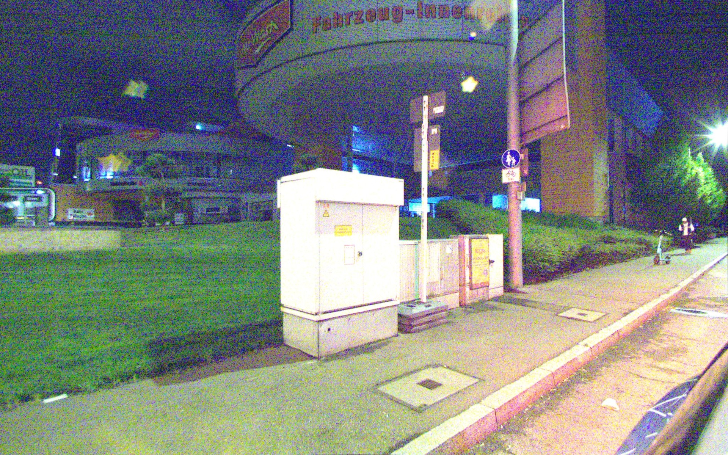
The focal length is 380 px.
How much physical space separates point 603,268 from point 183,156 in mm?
57107

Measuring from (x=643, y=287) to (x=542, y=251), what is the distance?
2.12 metres

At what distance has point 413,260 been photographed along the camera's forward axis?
551cm

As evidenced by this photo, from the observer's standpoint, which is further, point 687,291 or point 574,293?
point 687,291

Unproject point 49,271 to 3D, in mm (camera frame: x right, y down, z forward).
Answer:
(-4291, 646, 5218)

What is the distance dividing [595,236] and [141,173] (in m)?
16.9

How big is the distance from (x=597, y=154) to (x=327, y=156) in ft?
95.2

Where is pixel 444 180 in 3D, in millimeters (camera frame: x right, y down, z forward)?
(11189, -5311, 49023)

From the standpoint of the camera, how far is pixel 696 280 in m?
9.75

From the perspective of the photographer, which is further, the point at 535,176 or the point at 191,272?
the point at 535,176

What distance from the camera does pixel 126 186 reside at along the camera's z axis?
4760cm

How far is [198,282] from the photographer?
581 cm

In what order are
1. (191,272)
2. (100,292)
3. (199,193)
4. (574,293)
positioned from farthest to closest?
(199,193) > (574,293) > (191,272) > (100,292)

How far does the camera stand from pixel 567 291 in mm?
7738

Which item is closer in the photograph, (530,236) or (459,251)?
(459,251)

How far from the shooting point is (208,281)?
5.94 meters

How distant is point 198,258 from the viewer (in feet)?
23.5

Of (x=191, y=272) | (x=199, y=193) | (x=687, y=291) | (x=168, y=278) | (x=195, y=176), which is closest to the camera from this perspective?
(x=168, y=278)

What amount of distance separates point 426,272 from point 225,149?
48652 millimetres

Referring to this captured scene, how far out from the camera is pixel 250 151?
168 feet

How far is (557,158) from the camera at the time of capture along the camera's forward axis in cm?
2544

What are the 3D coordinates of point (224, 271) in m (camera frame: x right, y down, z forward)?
(-2.37, 0.82, 6.63)

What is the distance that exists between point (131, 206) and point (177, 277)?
2421 inches
